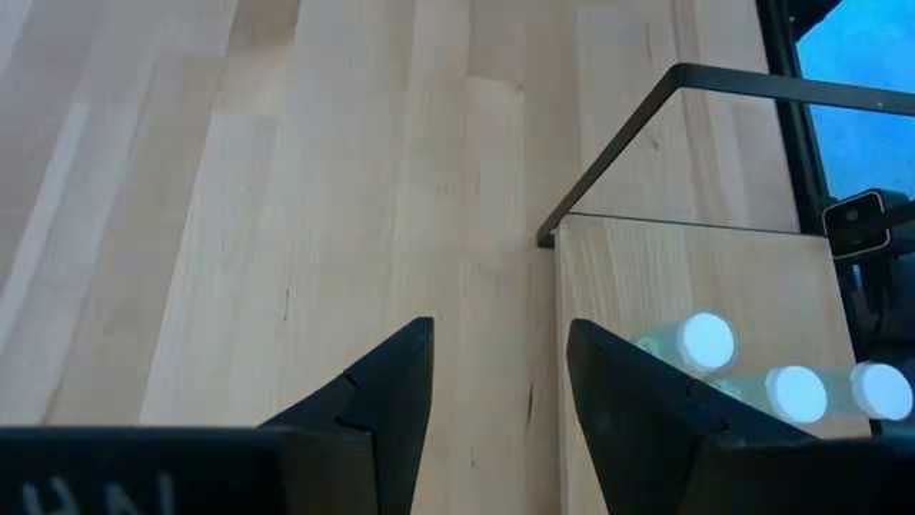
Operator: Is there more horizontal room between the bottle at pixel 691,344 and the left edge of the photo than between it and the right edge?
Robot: yes
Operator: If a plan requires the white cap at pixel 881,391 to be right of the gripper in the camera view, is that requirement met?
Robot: yes
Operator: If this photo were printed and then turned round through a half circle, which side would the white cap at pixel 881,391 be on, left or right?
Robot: left
